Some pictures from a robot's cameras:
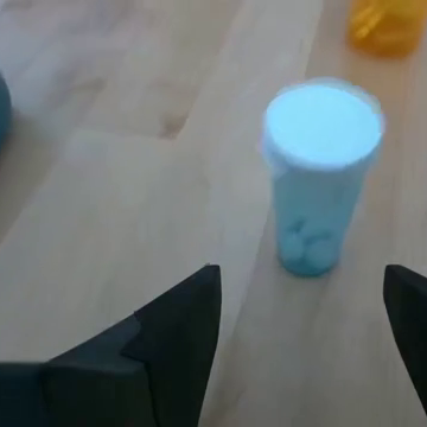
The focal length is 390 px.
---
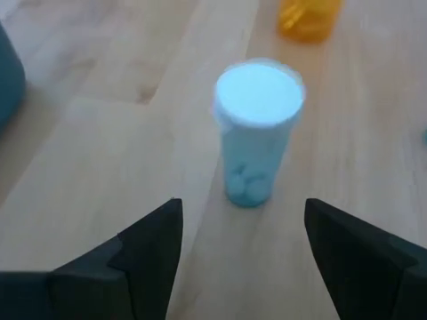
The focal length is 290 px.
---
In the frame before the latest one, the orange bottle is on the right.
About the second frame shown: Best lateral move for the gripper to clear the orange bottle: left.
